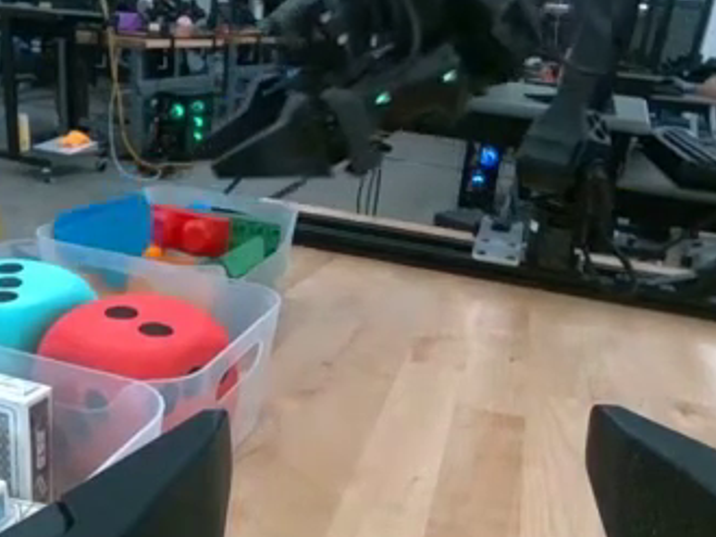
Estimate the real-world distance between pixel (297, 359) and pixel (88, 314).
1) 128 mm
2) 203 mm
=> 2
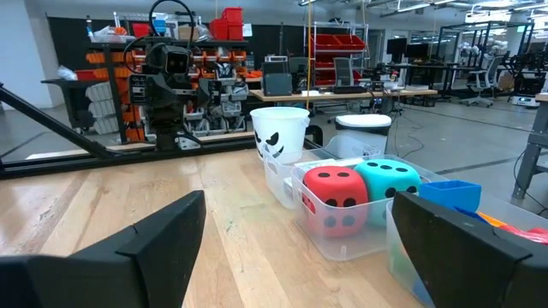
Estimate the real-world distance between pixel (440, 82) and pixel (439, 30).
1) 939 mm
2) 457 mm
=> 1
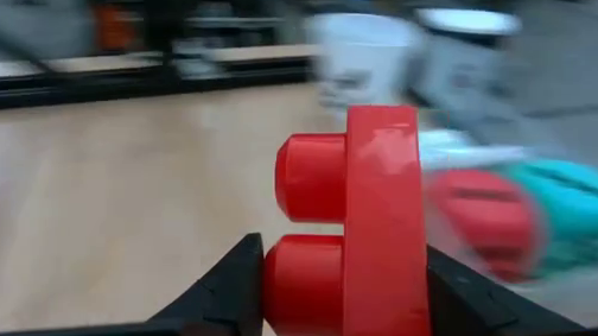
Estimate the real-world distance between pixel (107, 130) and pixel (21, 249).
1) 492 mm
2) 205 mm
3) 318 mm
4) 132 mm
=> 2
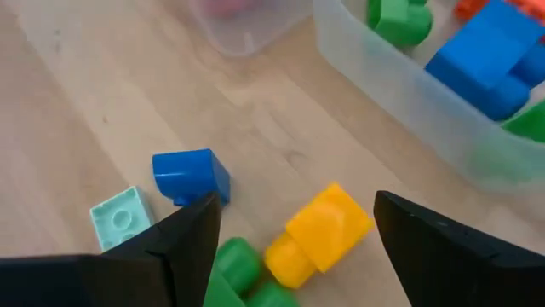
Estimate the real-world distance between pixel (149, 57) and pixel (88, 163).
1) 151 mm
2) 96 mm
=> 2
